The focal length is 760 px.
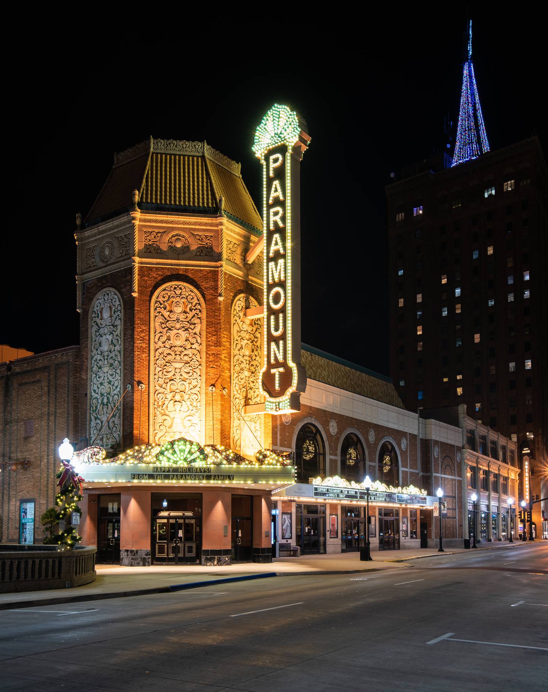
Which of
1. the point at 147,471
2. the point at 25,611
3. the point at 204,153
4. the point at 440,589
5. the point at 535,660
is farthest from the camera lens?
the point at 204,153

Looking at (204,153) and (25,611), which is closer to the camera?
(25,611)

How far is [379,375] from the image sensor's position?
7081 cm

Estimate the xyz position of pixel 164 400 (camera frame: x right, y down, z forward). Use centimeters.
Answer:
(-552, 275, 3825)

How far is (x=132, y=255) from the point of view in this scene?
39.2m

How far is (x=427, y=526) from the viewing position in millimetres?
72188

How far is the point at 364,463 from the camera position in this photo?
57562 mm

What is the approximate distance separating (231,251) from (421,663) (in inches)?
1213

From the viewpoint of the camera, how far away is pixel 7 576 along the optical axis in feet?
74.1

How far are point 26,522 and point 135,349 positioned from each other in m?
13.6

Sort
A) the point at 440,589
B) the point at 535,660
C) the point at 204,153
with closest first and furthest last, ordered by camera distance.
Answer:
the point at 535,660 < the point at 440,589 < the point at 204,153

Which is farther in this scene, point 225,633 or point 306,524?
point 306,524

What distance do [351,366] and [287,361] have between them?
27.5m

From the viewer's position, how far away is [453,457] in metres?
78.7

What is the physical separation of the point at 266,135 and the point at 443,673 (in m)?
34.6

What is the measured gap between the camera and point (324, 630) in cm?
1516

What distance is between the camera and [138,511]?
36969 mm

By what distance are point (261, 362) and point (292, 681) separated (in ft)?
101

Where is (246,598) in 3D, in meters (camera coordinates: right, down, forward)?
(-0.77, 7.18, 21.48)

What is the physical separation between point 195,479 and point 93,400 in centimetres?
849

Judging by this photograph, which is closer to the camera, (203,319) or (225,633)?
(225,633)

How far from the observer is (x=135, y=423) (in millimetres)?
37781

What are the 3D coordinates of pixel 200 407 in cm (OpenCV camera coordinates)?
(-373, 310, 3838)
